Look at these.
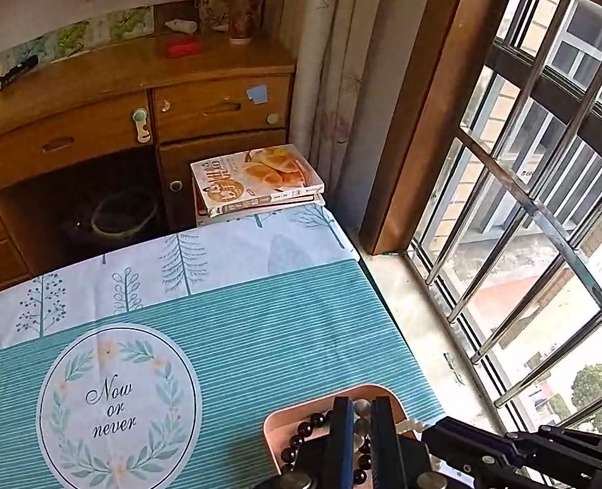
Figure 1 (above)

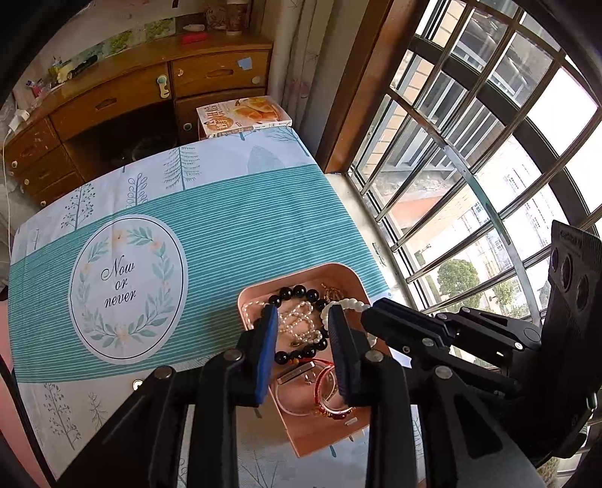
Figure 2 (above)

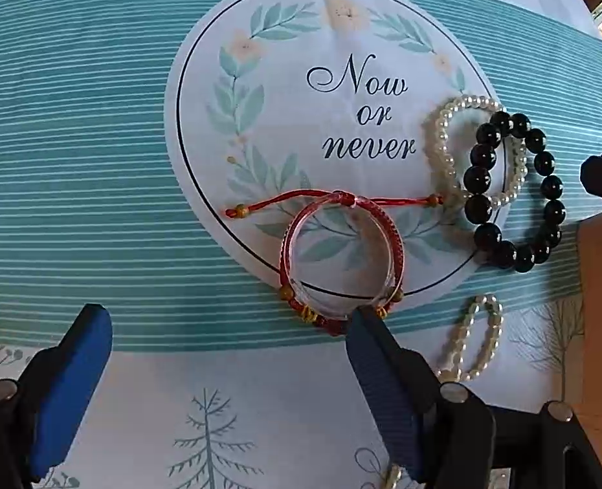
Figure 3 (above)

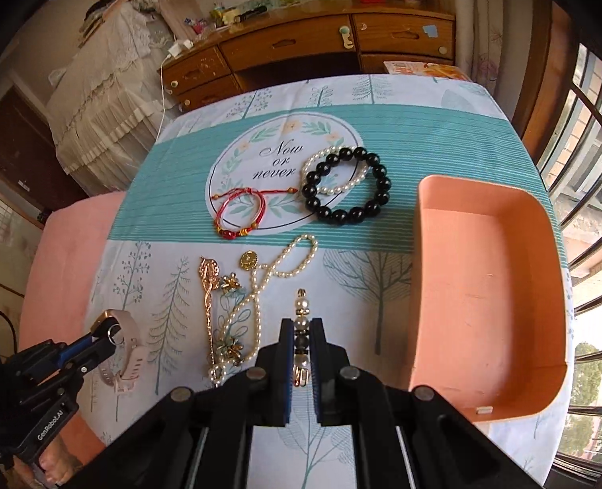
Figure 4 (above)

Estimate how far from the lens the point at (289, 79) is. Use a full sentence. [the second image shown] From where the picture was taken, the point at (289, 79) is about 66.1 centimeters away.
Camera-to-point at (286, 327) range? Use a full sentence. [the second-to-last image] Relative to the camera, the point at (286, 327) sits at a depth of 17.5 centimeters.
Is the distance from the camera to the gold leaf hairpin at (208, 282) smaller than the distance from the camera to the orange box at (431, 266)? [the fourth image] No.
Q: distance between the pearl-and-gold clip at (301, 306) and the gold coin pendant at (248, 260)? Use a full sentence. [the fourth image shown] The actual distance between the pearl-and-gold clip at (301, 306) and the gold coin pendant at (248, 260) is close to 11.2 centimeters.
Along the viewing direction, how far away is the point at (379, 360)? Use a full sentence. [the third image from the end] The range from the camera to the point at (379, 360) is 7.4 centimeters.
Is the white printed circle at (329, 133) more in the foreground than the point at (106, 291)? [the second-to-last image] No.
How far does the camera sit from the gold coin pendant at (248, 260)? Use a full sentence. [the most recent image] From the lens, the gold coin pendant at (248, 260) is about 22.9 centimeters away.
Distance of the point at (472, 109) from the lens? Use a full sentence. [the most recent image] By my estimate, the point at (472, 109) is 25.1 centimeters from the camera.
